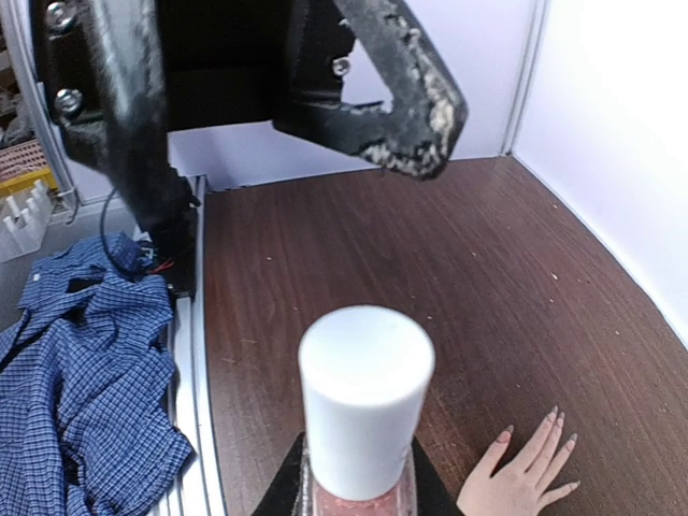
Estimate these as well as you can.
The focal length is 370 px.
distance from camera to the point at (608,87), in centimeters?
52.1 centimeters
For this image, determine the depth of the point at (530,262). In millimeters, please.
547 millimeters
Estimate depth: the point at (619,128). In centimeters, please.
52.4 centimeters
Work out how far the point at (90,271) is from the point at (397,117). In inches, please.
21.5 inches
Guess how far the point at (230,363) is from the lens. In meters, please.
0.408 meters
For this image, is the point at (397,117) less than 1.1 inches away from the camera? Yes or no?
no
